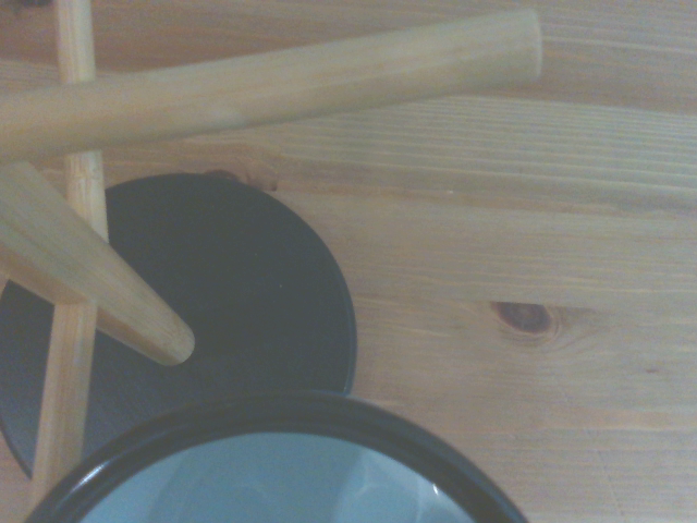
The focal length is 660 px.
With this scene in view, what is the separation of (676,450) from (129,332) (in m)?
0.246

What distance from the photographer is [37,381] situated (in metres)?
0.279

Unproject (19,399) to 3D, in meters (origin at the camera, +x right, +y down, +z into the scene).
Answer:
(-0.136, 0.054, 0.277)

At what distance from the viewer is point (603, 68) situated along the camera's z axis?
34.4 cm

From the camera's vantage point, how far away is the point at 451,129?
33.0 cm

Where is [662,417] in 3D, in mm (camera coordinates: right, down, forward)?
(144, 68, 303)

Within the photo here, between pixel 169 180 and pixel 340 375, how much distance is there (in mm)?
119

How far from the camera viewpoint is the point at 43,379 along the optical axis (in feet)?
0.914

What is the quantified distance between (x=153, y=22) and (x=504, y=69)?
0.934 ft

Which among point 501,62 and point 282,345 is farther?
point 282,345

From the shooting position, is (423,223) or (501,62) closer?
(501,62)

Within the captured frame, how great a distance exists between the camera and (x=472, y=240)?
317 millimetres

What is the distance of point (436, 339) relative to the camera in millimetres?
305

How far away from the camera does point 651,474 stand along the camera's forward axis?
11.66 inches

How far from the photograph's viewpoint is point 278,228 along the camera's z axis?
0.998ft

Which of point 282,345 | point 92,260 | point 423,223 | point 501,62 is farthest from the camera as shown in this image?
point 423,223

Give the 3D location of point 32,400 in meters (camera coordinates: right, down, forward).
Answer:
(-0.130, 0.055, 0.277)

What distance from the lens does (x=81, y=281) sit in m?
0.146

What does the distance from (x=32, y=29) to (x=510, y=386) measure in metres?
0.288

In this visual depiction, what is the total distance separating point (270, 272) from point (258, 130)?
74 mm

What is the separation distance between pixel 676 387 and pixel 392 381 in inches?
5.18

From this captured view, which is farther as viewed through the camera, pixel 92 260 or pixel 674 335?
pixel 674 335

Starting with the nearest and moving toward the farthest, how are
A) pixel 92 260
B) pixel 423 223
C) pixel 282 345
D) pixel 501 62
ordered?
pixel 501 62
pixel 92 260
pixel 282 345
pixel 423 223
